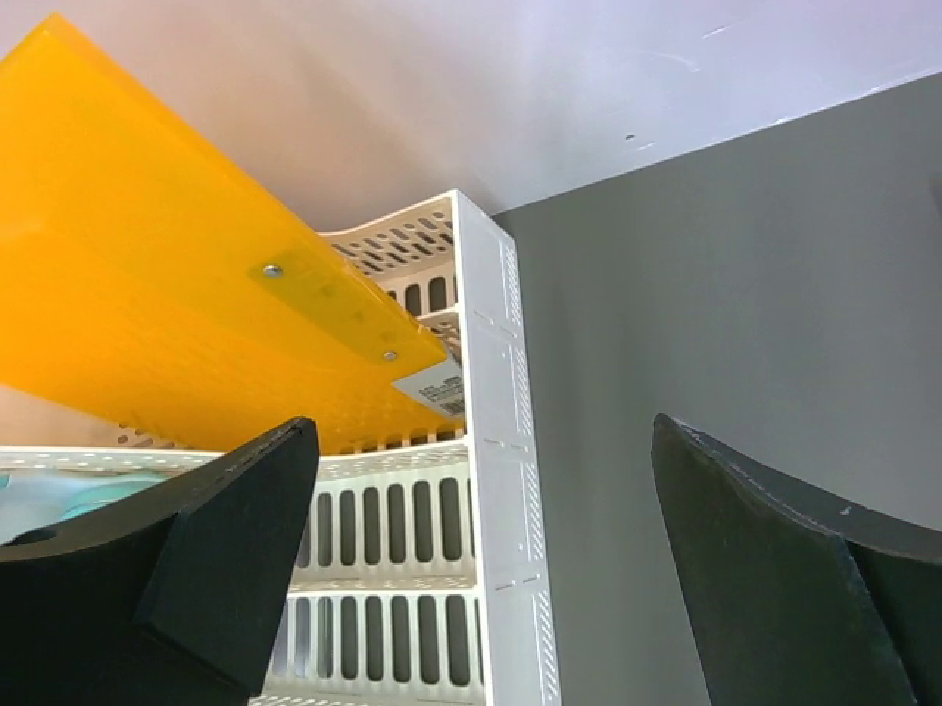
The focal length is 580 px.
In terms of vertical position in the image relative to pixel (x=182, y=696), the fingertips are further up.
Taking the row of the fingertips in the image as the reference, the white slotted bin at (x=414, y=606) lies below it.
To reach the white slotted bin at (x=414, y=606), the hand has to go left.
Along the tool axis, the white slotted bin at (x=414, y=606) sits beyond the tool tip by 44 mm.
